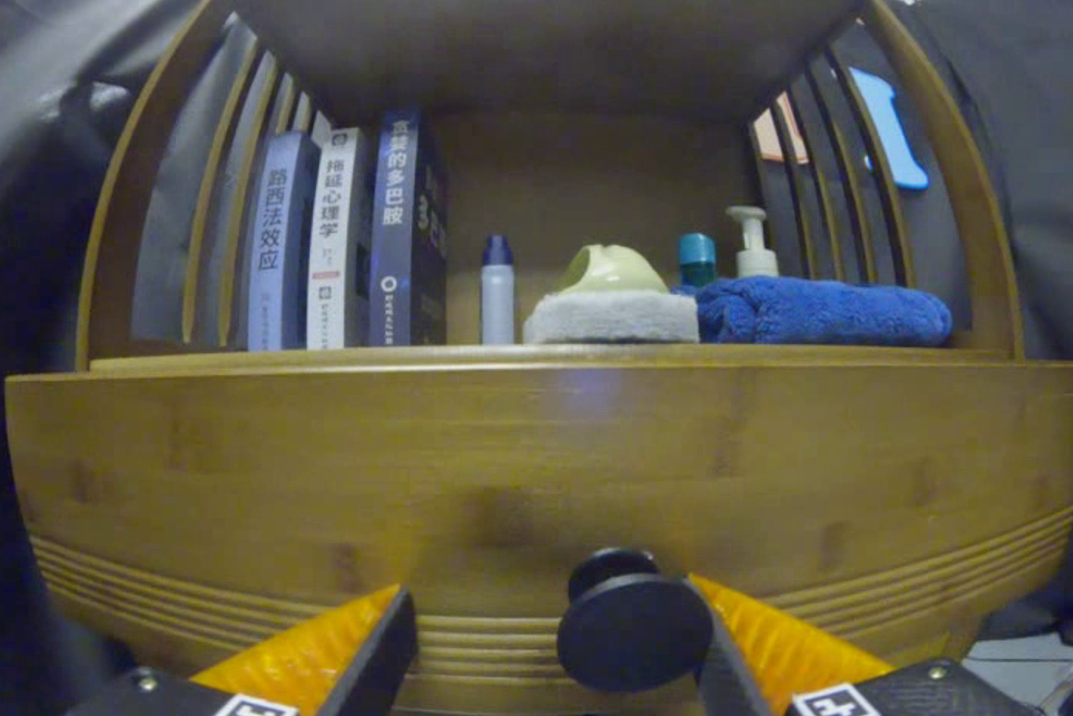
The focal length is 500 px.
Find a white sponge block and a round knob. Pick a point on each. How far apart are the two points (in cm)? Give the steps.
White sponge block: pixel (591, 315), depth ≈ 20.3 cm
Round knob: pixel (632, 639), depth ≈ 11.5 cm
Difference in the image plane ≈ 11.0 cm
Depth difference = 20.3 - 11.5 = 8.8 cm
Straight-line distance = √(difference in the image plane² + depth difference²) = √(11.0² + 8.8²) = 14.1 cm
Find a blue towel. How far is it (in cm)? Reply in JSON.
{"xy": [756, 310], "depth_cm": 25.4}
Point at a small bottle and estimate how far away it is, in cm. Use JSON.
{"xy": [495, 272], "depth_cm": 44.6}
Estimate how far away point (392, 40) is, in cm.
34.8
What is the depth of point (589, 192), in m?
0.535
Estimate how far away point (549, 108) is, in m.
0.521
